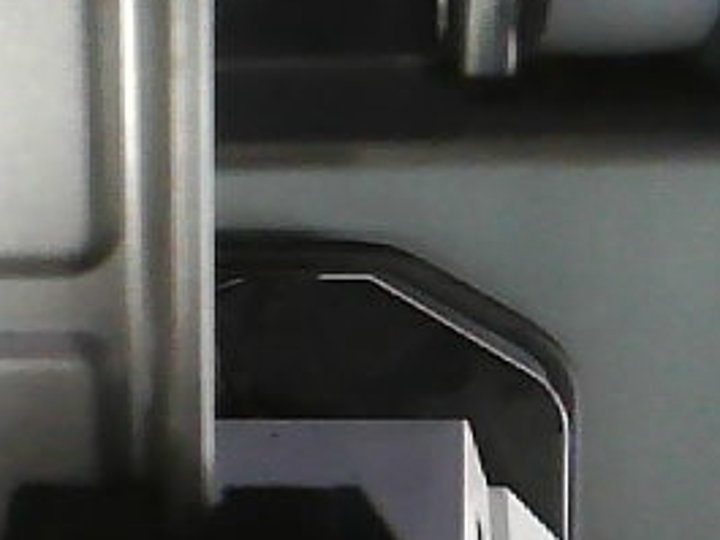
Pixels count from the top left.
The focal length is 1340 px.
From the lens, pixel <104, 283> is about 12.4 cm away.
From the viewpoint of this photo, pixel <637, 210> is 93.9 cm away.
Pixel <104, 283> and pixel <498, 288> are 82.7 cm apart.
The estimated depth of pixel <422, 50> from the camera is 22.2 cm.
